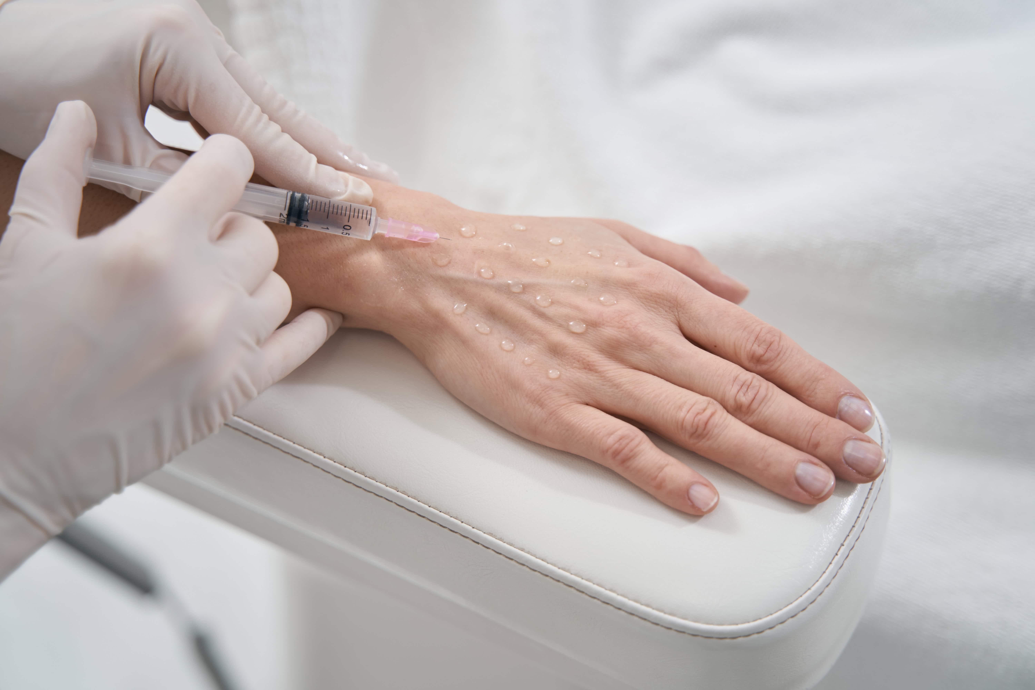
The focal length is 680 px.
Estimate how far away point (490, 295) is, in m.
0.226
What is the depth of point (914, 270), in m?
0.249
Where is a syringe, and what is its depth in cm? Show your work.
Location: (277, 205)
Edge pixels: (88, 168), (436, 236)
Size in pixels = √((436 - 88)² + (236 - 168)²) = 355 px
True size ≈ 11.0 cm
Depth = focal length × true size / size in pixels = 680 × 11.0 / 355 = 21.1 cm
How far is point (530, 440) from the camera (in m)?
0.205
